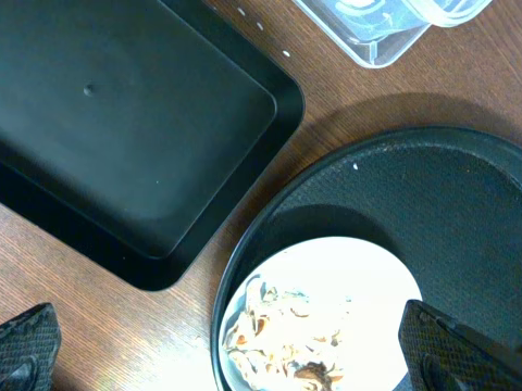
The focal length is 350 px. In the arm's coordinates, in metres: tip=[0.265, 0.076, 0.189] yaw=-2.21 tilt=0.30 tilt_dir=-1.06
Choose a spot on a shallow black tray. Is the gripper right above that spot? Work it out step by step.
Shallow black tray: at (107, 110)
Spot straight below the gripper: (202, 192)
Error right in the image ≈ -0.073 m
Error up in the image ≈ 0.066 m
Image right, in the arm's axes = (cos(yaw), sin(yaw)) = (cos(-2.21), sin(-2.21)) = (-0.597, -0.803)
Image up, in the arm's axes = (-sin(yaw), cos(yaw)) = (0.803, -0.597)
Move = error right * image right + error up * image up = -0.073 * (-0.597, -0.803) + 0.066 * (0.803, -0.597) = (0.097, 0.019) m
Goal = tip + move = (0.265, 0.076) + (0.097, 0.019) = (0.362, 0.095) m
Distance to move = sqrt(0.097^2 + 0.019^2) = 0.099 m
Lined up (within 0.02 m)? 0.099 >= 0.02, so no
